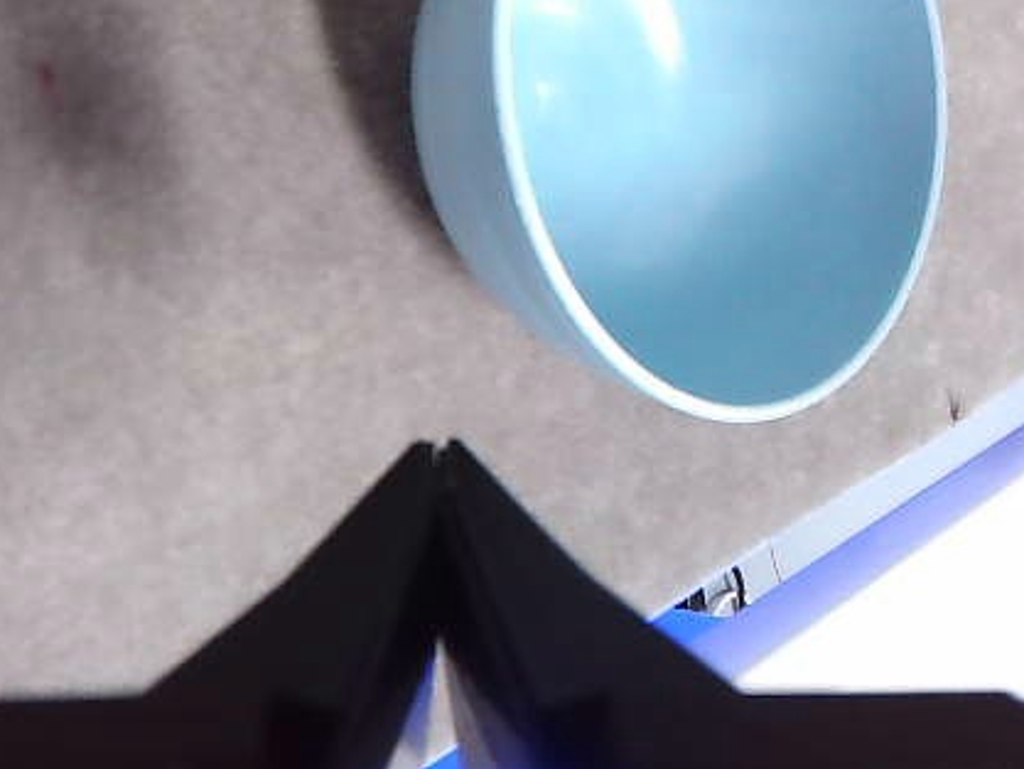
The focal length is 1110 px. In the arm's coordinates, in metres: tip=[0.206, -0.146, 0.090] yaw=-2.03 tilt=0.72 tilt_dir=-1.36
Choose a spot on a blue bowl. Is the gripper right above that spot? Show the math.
Blue bowl: pixel (681, 101)
Spot straight below the gripper: (163, 451)
Offset right in the image ~ 0.122 m
Offset up in the image ~ 0.073 m
Image right, in the arm's axes = (cos(yaw), sin(yaw)) = (cos(-2.03), sin(-2.03)) = (-0.443, -0.896)
Image up, in the arm's axes = (-sin(yaw), cos(yaw)) = (0.896, -0.443)
Move = offset right * image right + offset up * image up = 0.122 * (-0.443, -0.896) + 0.073 * (0.896, -0.443) = (0.011, -0.142) m
Goal = tip + move = (0.206, -0.146) + (0.011, -0.142) = (0.217, -0.288) m
Length of the move = sqrt(0.011**2 + (-0.142)**2) = 0.142 m
Lined up (within 0.02 m)? 0.142 >= 0.02, so no
